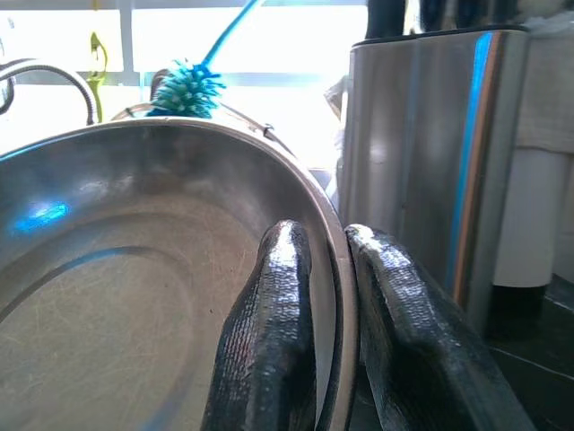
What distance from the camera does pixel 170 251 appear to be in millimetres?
161

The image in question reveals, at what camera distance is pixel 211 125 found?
153mm

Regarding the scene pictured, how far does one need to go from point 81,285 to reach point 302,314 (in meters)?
0.134

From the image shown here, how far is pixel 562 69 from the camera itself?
322 mm

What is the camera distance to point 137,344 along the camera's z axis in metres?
0.134

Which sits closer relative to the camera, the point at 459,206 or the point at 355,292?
the point at 355,292

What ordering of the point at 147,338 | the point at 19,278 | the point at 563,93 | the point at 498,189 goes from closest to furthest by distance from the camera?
the point at 147,338 → the point at 19,278 → the point at 498,189 → the point at 563,93

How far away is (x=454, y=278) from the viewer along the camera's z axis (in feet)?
0.760

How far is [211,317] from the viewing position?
0.135 metres

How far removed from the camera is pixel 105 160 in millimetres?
173

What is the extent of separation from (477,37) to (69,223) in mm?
246

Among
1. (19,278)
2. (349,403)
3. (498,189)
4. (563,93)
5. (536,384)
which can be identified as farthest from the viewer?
(563,93)

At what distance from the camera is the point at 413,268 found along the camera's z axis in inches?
2.79

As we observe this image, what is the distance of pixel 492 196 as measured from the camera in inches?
8.74

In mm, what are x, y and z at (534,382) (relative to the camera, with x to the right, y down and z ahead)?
(190, 131, 269)

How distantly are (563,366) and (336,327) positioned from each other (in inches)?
12.48

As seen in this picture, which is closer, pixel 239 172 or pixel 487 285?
pixel 239 172

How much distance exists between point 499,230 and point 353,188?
99 millimetres

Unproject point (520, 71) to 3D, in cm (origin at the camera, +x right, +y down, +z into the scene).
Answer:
(13.9, -8.3, 20.9)

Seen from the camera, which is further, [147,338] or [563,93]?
[563,93]

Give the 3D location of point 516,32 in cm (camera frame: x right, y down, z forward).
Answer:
(13.2, -10.2, 20.2)

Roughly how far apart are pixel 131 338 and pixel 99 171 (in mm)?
85

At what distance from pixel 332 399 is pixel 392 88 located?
8.23 inches
